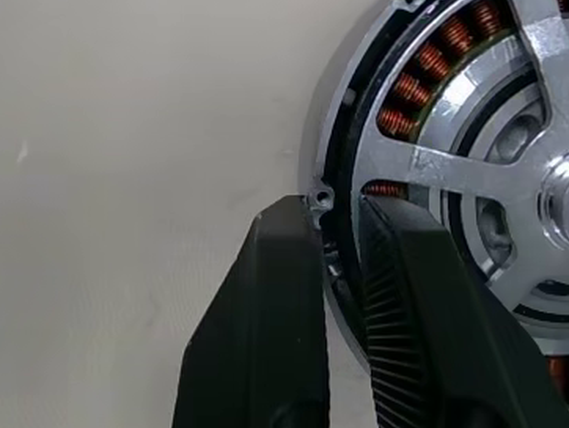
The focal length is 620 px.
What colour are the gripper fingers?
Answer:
Black.
How far does the point at (x=374, y=36) lie from the point of view of this shot? [cm]
Answer:
Approximately 11.2 cm.
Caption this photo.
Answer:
A black gripper closes around the rim of a round metal motor with copper windings.
is the camera less than 7 cm away from the motor housing at (x=387, y=70)
(yes/no)
Answer:
No.
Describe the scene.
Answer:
Two dark gripper fingers reach in from the bottom of the view, one on either side of a motor's outer rim. The motor is round and silver, with spokes and copper coils showing through the gaps, and it is partly cut off at the right. The rest of the view is a plain, pale surface.
As seen in the photo, which lies farther from the camera: the point at (x=165, y=239) or the point at (x=444, y=337)?
Answer:
The point at (x=165, y=239) is further.
